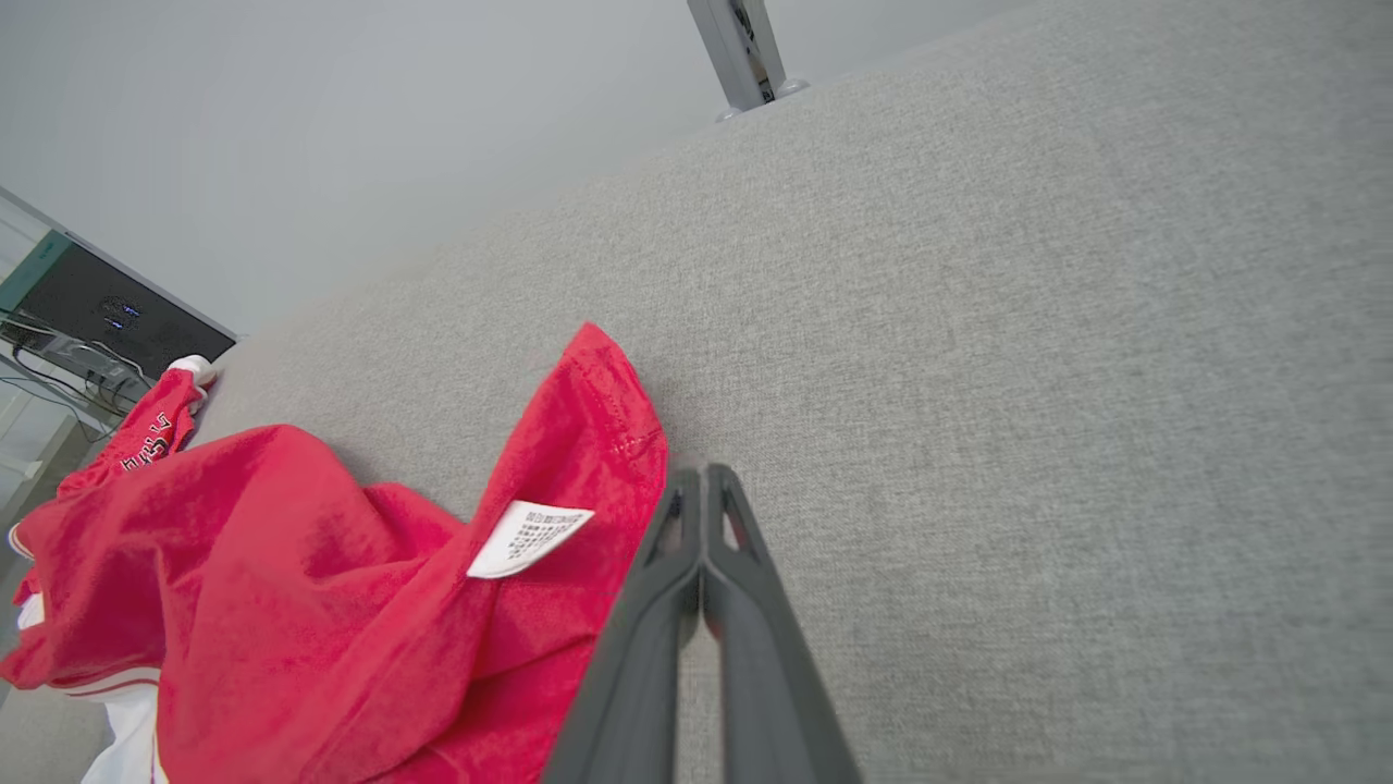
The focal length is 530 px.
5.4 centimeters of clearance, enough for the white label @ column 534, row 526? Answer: Yes.
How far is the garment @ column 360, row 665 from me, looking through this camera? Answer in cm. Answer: 15.9 centimeters.
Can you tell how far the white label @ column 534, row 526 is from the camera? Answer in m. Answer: 0.152 meters.
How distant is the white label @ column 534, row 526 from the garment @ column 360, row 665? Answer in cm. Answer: 7.1 centimeters.
